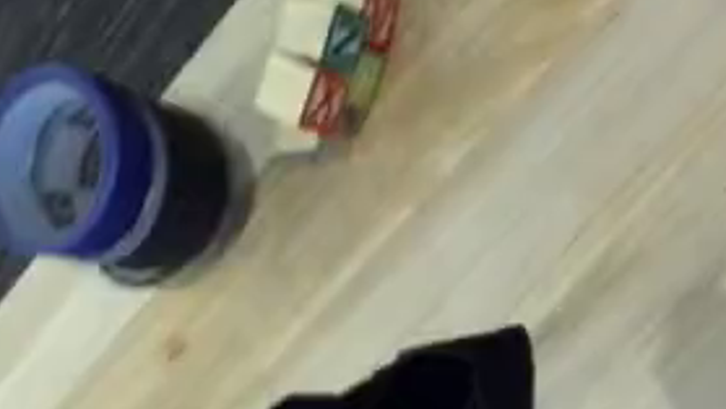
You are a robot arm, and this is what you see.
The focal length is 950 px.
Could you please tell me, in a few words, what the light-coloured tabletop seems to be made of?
Apparently wood
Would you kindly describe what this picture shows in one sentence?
A blurry, tilted view shows a dark round container with a blue rim and a few small colourful blocks on a pale surface, with a black shape at the bottom edge.
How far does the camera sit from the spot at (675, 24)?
~442 mm
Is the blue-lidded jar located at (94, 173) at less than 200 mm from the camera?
No
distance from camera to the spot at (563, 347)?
~456 mm
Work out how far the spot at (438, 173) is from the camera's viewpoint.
~507 mm
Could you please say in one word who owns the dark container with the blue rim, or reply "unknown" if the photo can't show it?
Unknown
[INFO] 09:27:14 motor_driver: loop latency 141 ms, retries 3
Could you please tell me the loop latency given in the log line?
The loop latency given is 141 ms.
